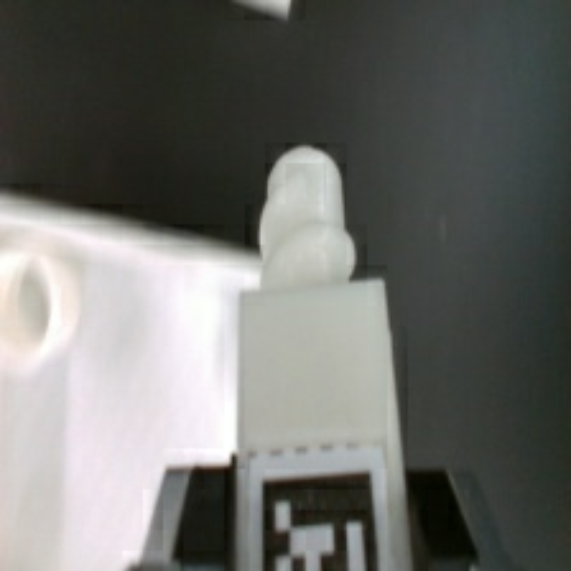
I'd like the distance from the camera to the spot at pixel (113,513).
207mm from the camera.
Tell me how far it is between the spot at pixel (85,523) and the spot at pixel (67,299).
Around 65mm, point to point.
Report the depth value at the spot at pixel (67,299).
Maybe 199mm.
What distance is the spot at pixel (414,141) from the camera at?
It's about 215mm away.
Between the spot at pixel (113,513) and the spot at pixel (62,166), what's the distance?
101mm
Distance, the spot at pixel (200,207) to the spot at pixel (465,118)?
~143mm
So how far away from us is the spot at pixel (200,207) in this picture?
That's 205mm.
